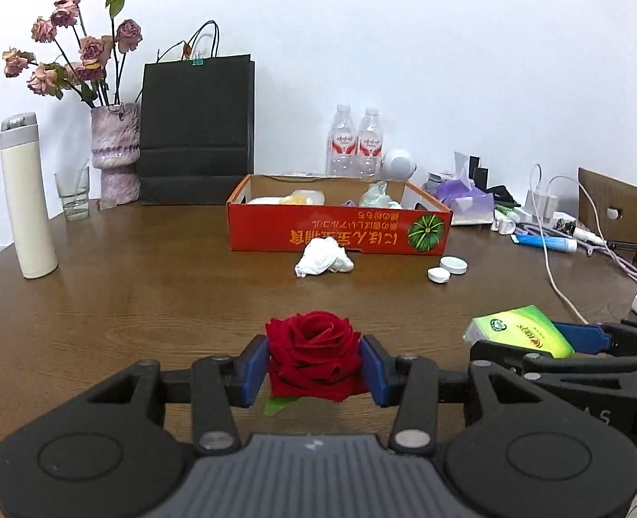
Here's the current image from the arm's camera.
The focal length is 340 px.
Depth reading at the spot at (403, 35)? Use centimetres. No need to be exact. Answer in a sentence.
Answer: From the look of it, the spot at (403, 35) is 66 centimetres from the camera.
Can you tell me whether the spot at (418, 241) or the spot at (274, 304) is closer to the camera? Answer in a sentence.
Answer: Between the spot at (274, 304) and the spot at (418, 241), the nearer to the camera turns out to be the spot at (274, 304).
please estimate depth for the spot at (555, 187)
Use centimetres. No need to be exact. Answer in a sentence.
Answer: Relative to the camera, the spot at (555, 187) sits at a depth of 84 centimetres.
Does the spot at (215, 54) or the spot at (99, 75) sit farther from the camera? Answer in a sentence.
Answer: Ranking the spot at (215, 54) and the spot at (99, 75) by depth, the farther comes out as the spot at (215, 54).
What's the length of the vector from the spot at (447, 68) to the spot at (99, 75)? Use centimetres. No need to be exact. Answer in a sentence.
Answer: The spot at (99, 75) lies at a distance from the spot at (447, 68) of about 80 centimetres.
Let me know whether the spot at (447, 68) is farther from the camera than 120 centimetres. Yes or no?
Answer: no
